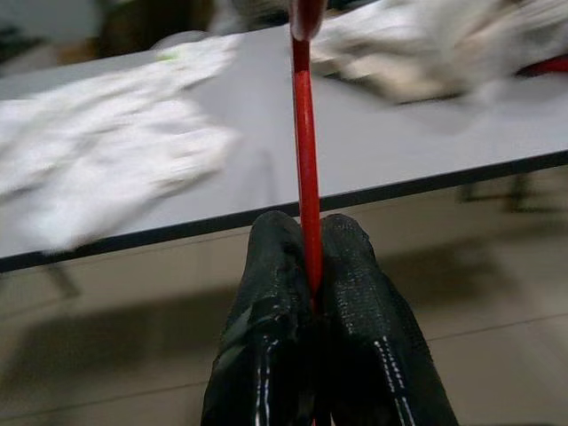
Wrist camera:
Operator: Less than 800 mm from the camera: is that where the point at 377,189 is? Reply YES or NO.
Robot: YES
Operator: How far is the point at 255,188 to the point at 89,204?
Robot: 148 mm
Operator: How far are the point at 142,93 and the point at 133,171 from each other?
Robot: 202 mm
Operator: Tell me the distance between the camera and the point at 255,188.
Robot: 351 mm
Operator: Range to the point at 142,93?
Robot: 510 mm
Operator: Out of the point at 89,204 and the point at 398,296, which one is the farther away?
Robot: the point at 89,204
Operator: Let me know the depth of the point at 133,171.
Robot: 360 mm
